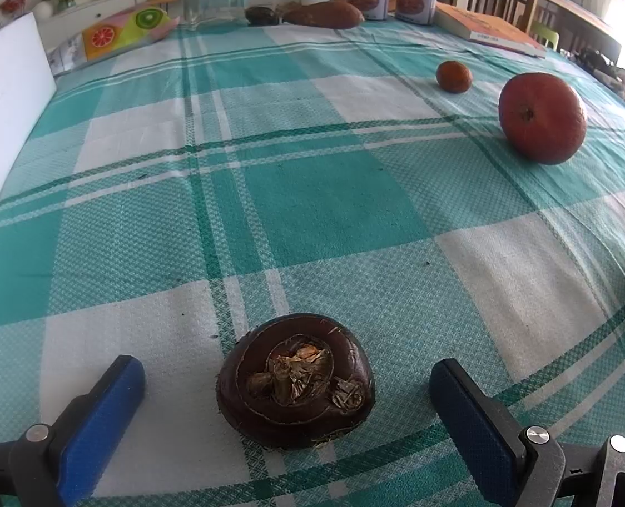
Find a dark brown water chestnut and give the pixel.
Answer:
[294,382]

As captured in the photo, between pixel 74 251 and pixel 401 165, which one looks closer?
pixel 74 251

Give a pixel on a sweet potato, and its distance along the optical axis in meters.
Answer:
(323, 13), 0.339 meters

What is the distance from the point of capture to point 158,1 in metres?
1.693

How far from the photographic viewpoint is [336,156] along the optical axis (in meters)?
0.186

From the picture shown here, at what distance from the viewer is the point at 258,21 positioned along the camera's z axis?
1.136 feet

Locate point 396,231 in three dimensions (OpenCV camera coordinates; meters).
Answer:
(0.038, -0.010, 0.153)

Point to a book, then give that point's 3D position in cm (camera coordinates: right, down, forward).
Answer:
(489,28), at (30.0, -37.0, 42.1)

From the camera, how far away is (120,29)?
0.978 ft

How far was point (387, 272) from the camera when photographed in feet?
0.456

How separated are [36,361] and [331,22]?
42.8cm

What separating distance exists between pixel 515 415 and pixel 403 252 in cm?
8.3

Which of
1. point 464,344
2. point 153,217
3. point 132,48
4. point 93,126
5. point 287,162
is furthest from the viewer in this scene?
point 132,48

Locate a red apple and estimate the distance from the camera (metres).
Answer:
(541, 117), 0.175 metres

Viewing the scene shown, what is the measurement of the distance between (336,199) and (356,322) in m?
0.065

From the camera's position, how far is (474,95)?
26.9 cm

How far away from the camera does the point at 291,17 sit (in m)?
0.352

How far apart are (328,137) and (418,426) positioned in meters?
0.162

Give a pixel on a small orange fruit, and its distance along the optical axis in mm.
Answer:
(454, 76), 253 mm

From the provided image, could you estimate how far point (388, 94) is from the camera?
0.244m

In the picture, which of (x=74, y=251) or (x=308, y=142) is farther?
(x=308, y=142)

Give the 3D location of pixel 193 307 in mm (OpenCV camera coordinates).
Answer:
(-44, 20, 123)

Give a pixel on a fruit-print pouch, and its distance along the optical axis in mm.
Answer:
(124,28), 300 mm
